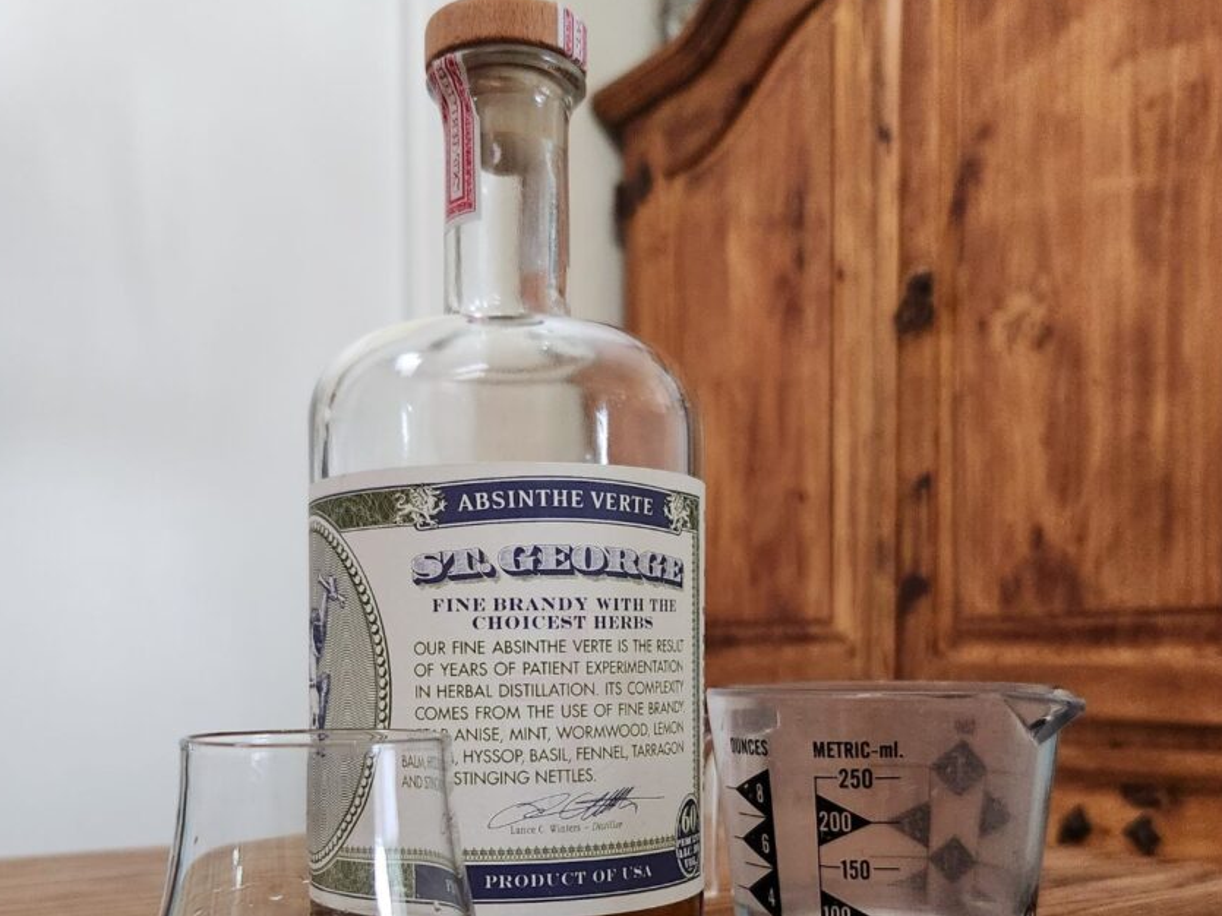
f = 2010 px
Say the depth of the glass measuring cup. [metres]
roughly 0.498 metres

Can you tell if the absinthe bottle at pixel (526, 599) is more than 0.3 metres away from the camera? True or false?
true

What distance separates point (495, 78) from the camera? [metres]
roughly 0.468 metres

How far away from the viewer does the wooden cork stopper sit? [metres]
roughly 0.454 metres

